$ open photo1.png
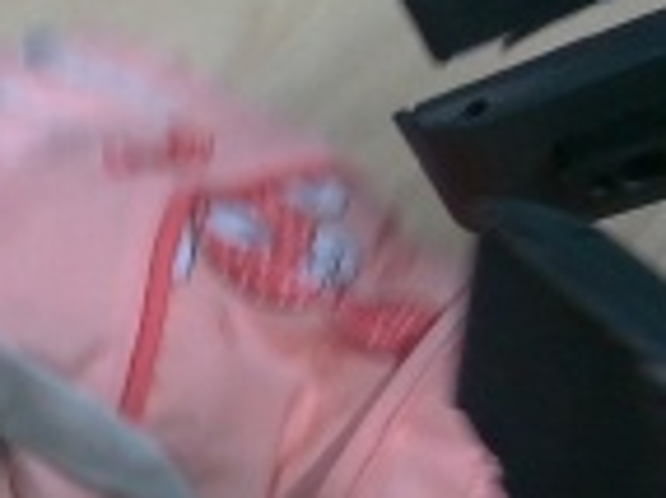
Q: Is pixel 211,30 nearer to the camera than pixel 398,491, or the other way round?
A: pixel 398,491
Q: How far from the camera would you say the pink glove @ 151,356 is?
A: approximately 5.9 inches
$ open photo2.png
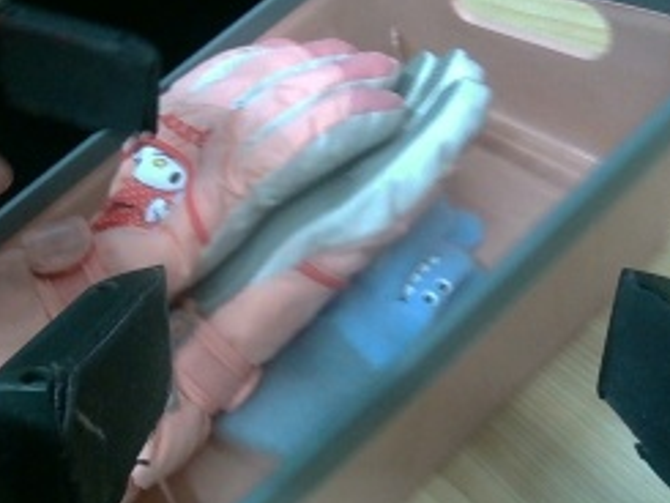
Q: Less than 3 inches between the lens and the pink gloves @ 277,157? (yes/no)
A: no
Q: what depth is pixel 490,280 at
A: approximately 5.9 inches
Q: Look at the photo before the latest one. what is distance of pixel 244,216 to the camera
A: approximately 6.6 inches
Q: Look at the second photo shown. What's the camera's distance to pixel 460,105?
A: approximately 7.7 inches
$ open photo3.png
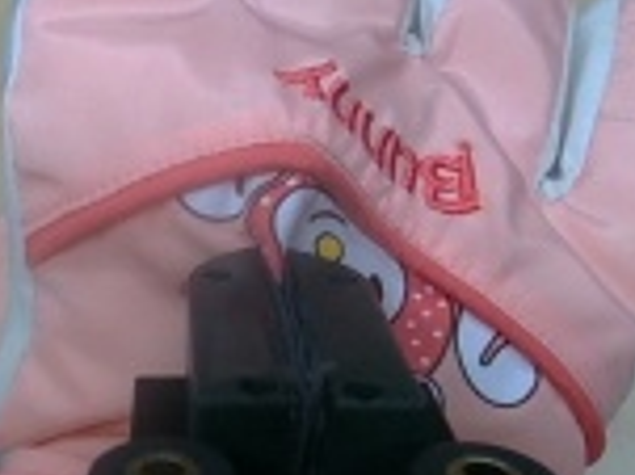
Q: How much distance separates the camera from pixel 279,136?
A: approximately 4.7 inches
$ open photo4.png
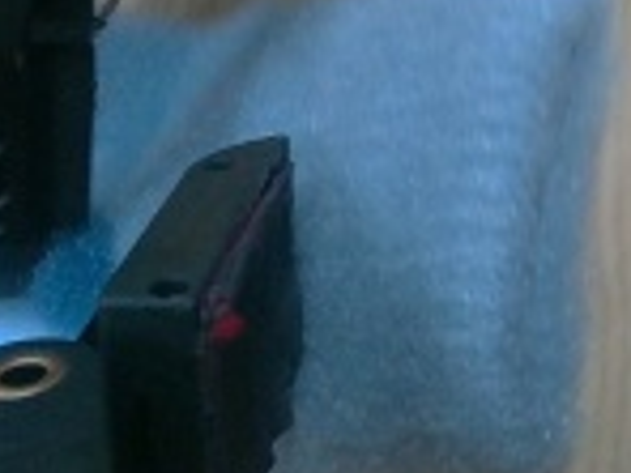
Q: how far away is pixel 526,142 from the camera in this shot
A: approximately 3.8 inches
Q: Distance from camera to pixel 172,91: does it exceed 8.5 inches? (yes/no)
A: no
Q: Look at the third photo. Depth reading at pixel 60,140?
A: approximately 4.8 inches
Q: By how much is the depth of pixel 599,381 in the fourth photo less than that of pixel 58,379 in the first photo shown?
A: 1.6 inches
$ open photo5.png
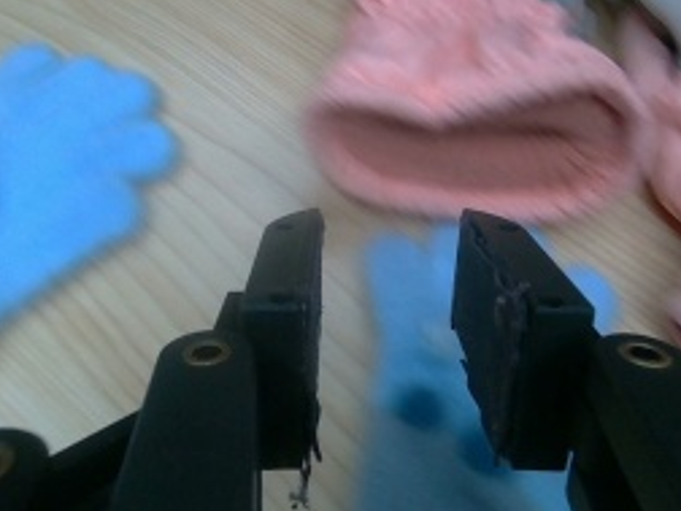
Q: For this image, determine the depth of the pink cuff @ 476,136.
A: approximately 6.7 inches
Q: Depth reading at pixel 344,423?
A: approximately 6.3 inches
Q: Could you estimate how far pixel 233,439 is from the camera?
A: approximately 2.3 inches
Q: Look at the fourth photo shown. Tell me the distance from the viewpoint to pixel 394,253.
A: approximately 3.7 inches
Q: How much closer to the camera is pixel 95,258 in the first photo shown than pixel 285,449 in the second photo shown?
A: 1.4 inches
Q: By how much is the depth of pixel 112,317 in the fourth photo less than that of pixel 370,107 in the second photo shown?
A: 5.1 inches
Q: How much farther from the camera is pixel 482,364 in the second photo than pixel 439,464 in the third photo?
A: 4.1 inches
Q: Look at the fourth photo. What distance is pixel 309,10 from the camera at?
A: approximately 5.5 inches
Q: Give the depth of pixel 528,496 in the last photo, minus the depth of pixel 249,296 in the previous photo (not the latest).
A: 2.4 inches
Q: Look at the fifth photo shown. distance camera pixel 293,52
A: approximately 8.6 inches
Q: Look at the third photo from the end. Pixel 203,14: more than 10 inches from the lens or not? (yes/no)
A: no
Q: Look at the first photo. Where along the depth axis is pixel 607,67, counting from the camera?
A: approximately 5.5 inches
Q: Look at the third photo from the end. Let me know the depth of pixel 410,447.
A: approximately 3.1 inches
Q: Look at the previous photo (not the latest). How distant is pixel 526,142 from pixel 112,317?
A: approximately 1.9 inches
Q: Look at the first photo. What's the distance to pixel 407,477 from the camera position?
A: approximately 5.8 inches
